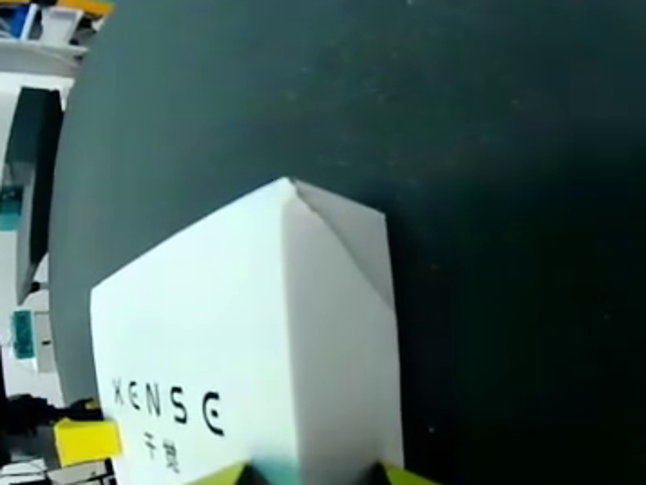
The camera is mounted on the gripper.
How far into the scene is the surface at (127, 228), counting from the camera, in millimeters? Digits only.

285

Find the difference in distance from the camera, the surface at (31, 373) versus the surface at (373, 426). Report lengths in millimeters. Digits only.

2113

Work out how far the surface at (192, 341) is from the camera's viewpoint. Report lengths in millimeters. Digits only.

120

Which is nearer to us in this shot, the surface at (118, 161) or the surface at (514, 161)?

surface at (514, 161)

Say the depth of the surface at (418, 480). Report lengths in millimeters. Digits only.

83

